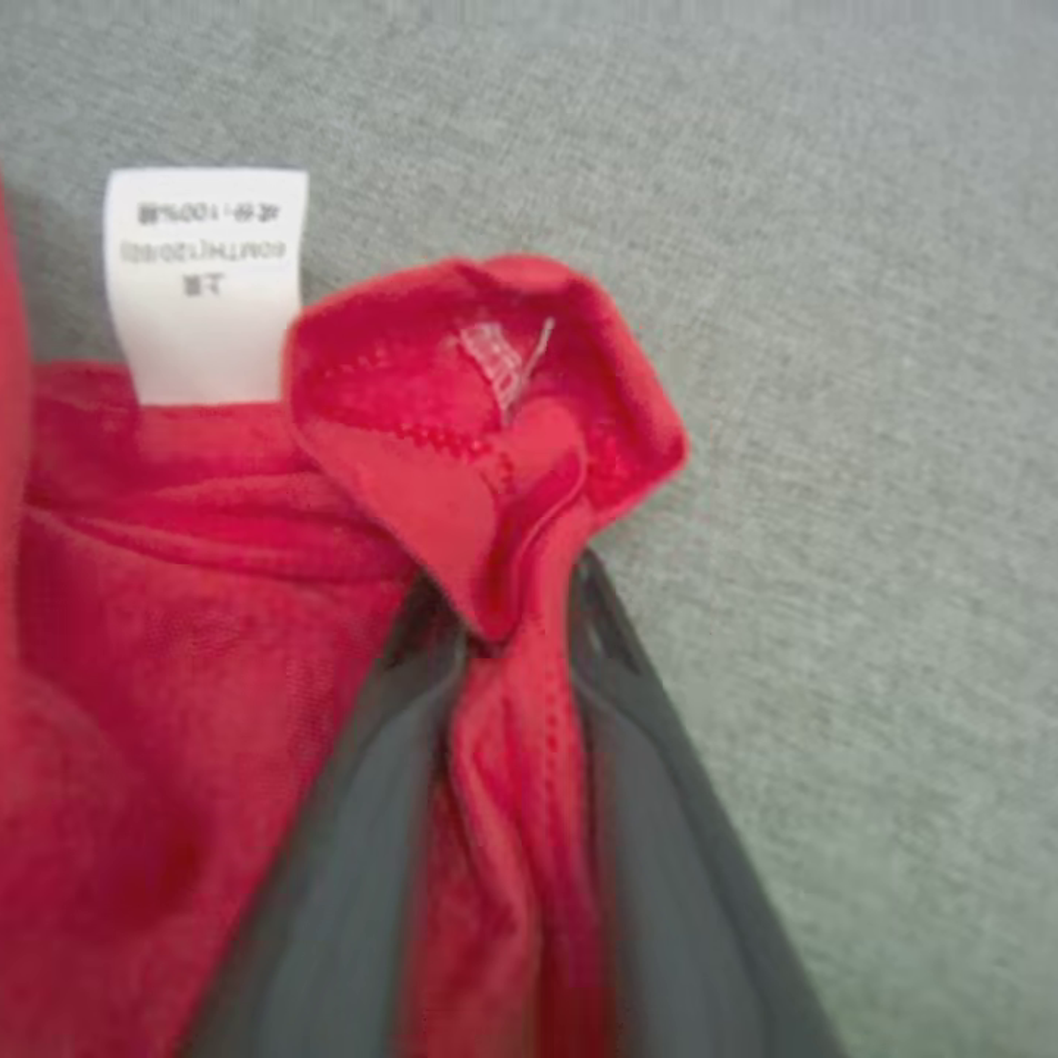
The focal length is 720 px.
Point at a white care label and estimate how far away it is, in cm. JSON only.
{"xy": [204, 225], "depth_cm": 8.5}
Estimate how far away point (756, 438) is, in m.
0.11
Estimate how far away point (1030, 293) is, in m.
0.13
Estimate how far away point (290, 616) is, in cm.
8.8
